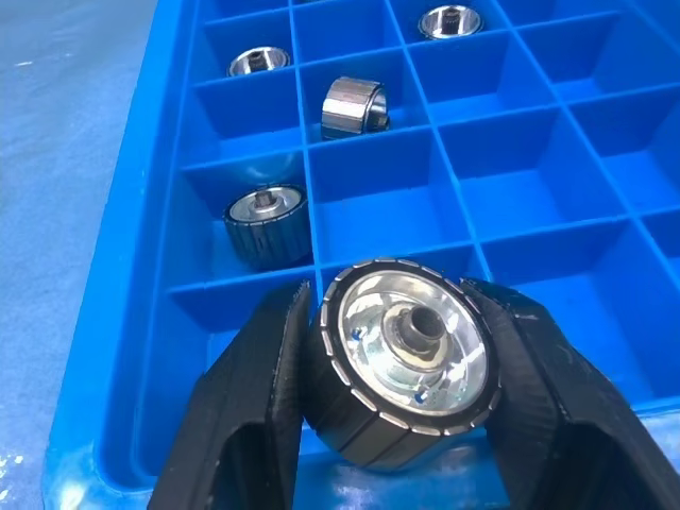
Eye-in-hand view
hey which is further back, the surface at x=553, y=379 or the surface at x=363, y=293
the surface at x=363, y=293
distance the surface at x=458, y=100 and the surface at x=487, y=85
~1.5 centimetres
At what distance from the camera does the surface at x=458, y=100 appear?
~21.1 centimetres
